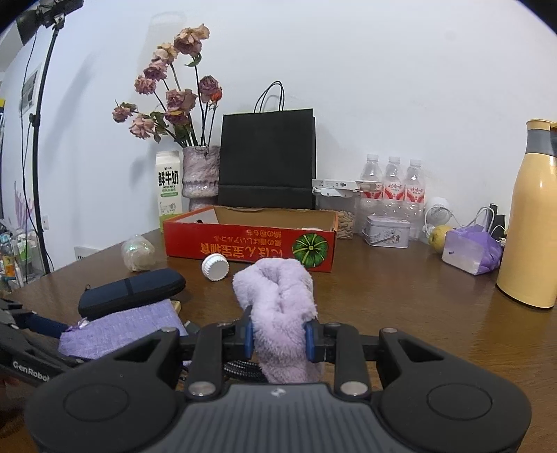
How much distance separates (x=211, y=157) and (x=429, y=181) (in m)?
0.617

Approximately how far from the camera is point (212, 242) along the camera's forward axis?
454 mm

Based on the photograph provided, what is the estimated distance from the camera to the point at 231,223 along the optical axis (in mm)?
679

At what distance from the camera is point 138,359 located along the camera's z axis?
2.83 inches

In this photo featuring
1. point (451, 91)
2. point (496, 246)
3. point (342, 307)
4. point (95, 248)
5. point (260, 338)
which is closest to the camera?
point (260, 338)

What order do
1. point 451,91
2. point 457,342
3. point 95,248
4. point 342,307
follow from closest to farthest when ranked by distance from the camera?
1. point 457,342
2. point 342,307
3. point 451,91
4. point 95,248

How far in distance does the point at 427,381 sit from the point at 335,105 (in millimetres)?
752

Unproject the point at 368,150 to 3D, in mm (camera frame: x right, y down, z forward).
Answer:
(251, -282, 659)

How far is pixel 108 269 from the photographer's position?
1.352ft

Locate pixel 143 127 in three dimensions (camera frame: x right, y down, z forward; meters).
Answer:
(-0.358, -0.327, 0.559)

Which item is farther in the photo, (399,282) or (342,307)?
(399,282)

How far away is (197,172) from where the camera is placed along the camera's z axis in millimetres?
664

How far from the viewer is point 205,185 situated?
677mm

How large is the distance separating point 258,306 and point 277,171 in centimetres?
54.9

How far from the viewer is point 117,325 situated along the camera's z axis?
0.220m

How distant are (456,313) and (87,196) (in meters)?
1.376

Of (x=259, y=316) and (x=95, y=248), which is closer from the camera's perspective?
(x=259, y=316)

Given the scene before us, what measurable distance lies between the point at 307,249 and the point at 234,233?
4.96 inches

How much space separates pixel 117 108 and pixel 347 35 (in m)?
0.733

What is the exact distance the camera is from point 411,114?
594mm

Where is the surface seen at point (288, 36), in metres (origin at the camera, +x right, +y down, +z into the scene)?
(0.030, -0.667, 0.600)

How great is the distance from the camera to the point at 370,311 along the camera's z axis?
0.305 meters

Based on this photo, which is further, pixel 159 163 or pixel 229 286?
pixel 159 163
